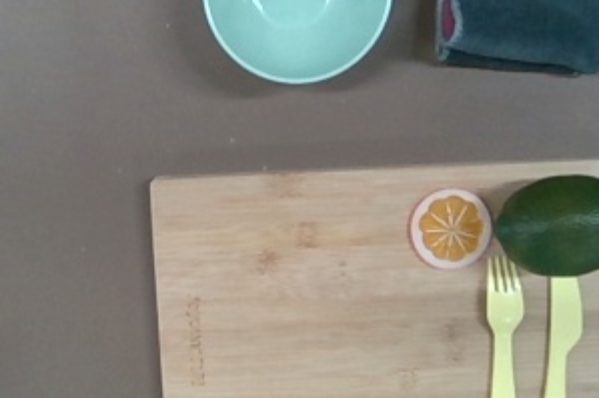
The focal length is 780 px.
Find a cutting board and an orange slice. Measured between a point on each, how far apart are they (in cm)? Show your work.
Cutting board: pixel (315, 341), depth ≈ 56.8 cm
Orange slice: pixel (451, 217), depth ≈ 54.7 cm
Difference across the image ≈ 13.2 cm
Depth difference = 56.8 - 54.7 = 2.1 cm
Distance = sqrt(difference across the image^2 + depth difference^2) = sqrt(13.2^2 + 2.1^2) = 13.4 cm
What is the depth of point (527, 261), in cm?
51.8
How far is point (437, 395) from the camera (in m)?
0.573
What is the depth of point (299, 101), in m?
0.557
